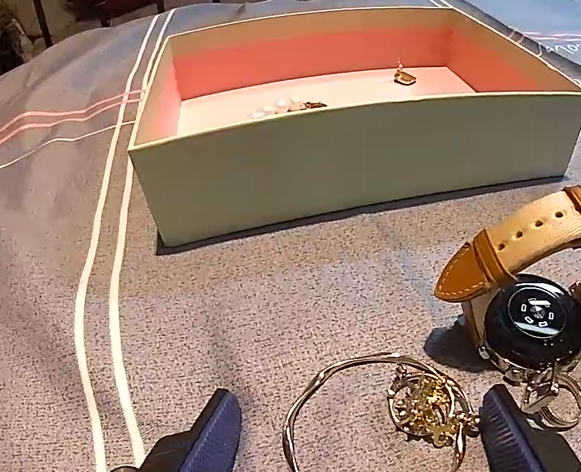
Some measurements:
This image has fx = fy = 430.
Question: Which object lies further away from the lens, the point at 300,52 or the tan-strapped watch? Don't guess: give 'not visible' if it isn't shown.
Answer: My answer is the point at 300,52.

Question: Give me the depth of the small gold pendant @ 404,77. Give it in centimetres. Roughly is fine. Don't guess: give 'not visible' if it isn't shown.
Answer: Depth: 27 cm.

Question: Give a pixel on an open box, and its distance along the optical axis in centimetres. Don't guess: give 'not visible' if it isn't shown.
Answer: 364,162, 16 cm

